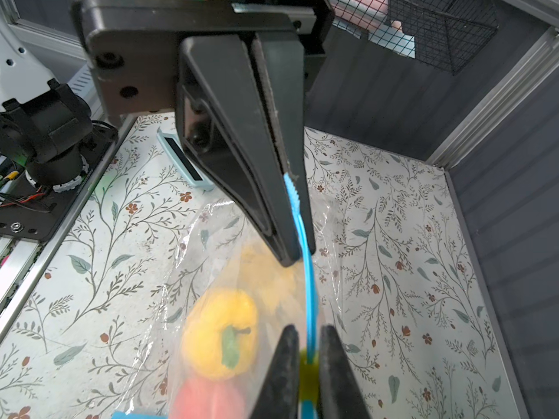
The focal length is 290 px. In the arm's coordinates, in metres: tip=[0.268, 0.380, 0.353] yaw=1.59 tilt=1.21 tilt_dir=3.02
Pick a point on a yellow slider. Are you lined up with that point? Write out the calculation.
Yellow slider: at (307, 370)
Where the gripper would land if lowered vertically: (206, 416)
Error right in the image ≈ -0.005 m (measured parallel to the ground, though from here the point appears right of the landing spot)
Error up in the image ≈ -0.009 m (measured parallel to the ground, though from here the point appears above the landing spot)
Image right, in the arm's axes = (cos(yaw), sin(yaw)) = (cos(1.59), sin(1.59)) = (-0.019, 1.000)
Image up, in the arm's axes = (-sin(yaw), cos(yaw)) = (-1.000, -0.019)
Move = error right × image right + error up × image up = -0.005 × (-0.019, 1.000) + (-0.009) × (-1.000, -0.019) = (0.009, -0.005) m
Goal = tip + move = (0.268, 0.380) + (0.009, -0.005) = (0.277, 0.375) m
Distance to move = √(0.009² + (-0.005)²) = 0.010 m
Lined up (within 0.02 m)? 0.010 < 0.02, so yes
